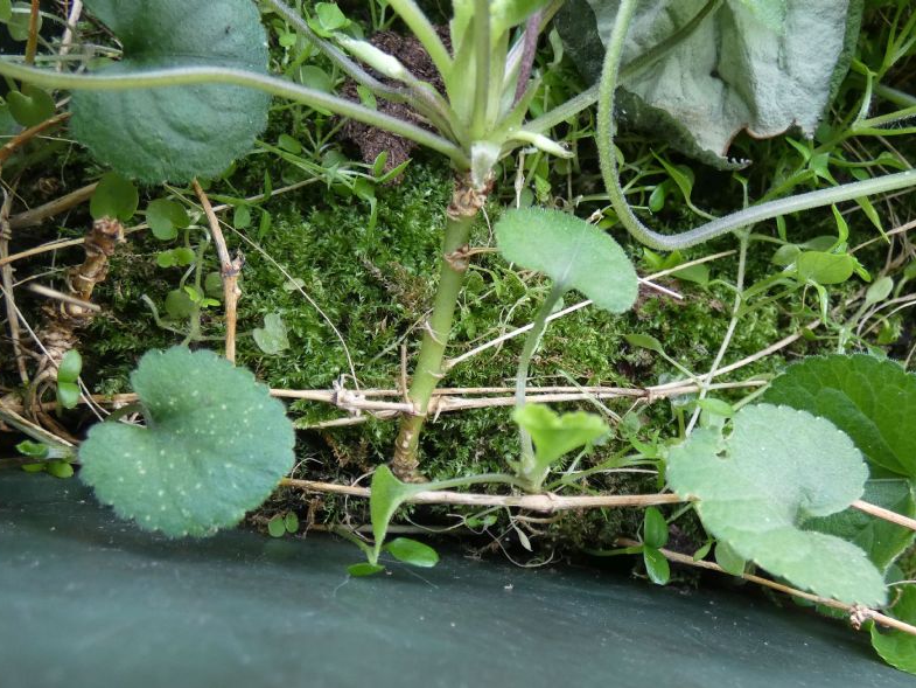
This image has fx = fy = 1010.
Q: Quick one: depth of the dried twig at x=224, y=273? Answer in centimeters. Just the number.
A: 18
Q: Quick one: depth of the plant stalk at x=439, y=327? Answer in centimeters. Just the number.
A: 17
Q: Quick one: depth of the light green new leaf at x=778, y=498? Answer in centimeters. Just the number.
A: 15
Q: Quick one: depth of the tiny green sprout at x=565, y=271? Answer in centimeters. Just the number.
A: 16
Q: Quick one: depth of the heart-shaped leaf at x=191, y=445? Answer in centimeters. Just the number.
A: 15
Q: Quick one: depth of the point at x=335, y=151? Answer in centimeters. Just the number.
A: 20
